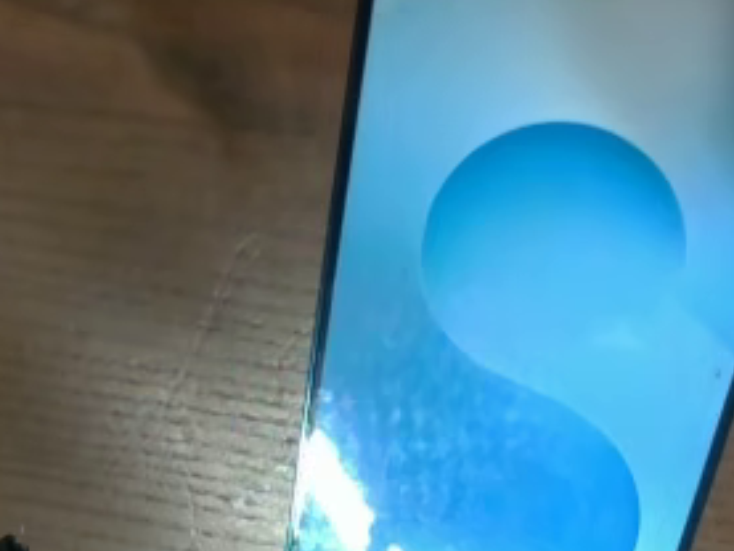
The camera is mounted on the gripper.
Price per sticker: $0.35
What's the range from the camera to the point at [64, 353]?
Answer:
16.4cm
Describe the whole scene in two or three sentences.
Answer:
A slim device with a dark edge lies on a brown, wood-grained surface. Its screen displays smooth, curved shapes in shades of blue, and a bright white glare shines near its lower left edge.
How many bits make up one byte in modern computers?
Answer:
Eight bits
closer to camera: the phone seen at [573, 348] or the point at [3, 456]?
Answer:
the phone seen at [573, 348]
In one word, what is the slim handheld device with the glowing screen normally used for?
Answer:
Communication
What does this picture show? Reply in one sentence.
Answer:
It shows a close-up of a device with a lit blue screen lying on a brown wooden surface.
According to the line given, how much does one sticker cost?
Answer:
$0.35 per sticker
